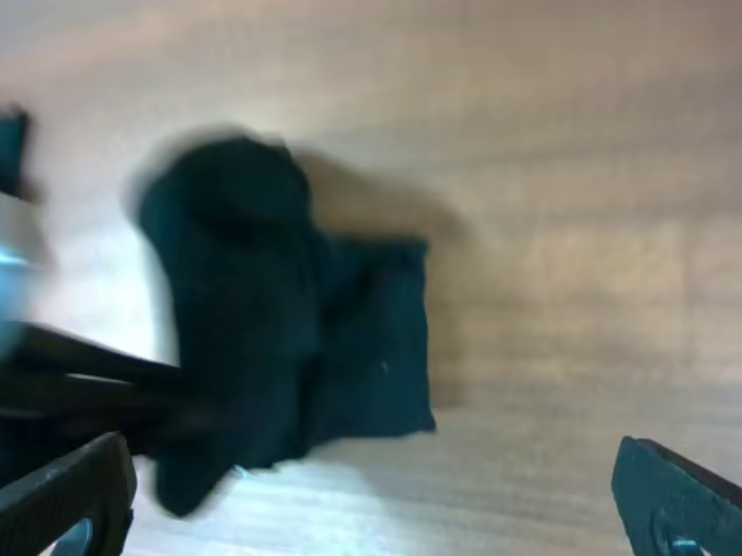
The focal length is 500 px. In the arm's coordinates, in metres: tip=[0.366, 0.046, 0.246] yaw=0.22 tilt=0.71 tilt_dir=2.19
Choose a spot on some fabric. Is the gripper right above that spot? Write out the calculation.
Fabric: at (302, 318)
Where the gripper would land: (507, 408)
Offset right in the image ~ -0.114 m
Offset up in the image ~ 0.054 m
Image right, in the arm's axes = (cos(yaw), sin(yaw)) = (cos(0.22), sin(0.22)) = (0.976, 0.218)
Image up, in the arm's axes = (-sin(yaw), cos(yaw)) = (-0.218, 0.976)
Move = offset right * image right + offset up * image up = -0.114 * (0.976, 0.218) + 0.054 * (-0.218, 0.976) = (-0.123, 0.028) m
New position = tip + move = (0.366, 0.046) + (-0.123, 0.028) = (0.243, 0.074) m
Length of the move = sqrt((-0.123)**2 + 0.028**2) = 0.126 m
Lined up (within 0.02 m)? 0.126 >= 0.02, so no
